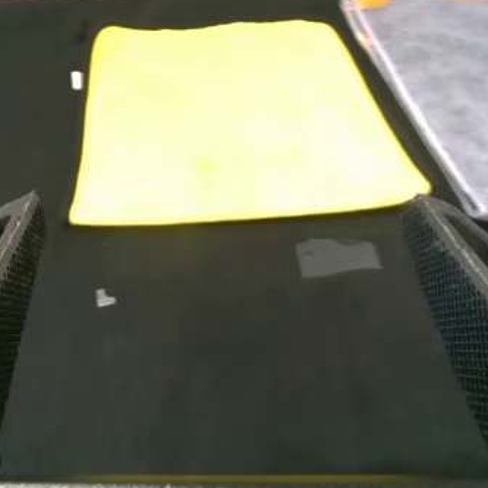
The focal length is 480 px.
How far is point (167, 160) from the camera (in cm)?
41.8
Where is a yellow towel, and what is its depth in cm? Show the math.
Pixel: (238, 122)
Edge pixels: (84, 127), (384, 117)
Size in the image = √((384 - 84)² + (127 - 117)²) = 300 px
Real size ≈ 28.5 cm
Depth = focal length · real size / size in the image = 480 · 28.5 / 300 = 45.6 cm
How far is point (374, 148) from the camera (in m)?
0.421
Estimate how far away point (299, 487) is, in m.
0.051
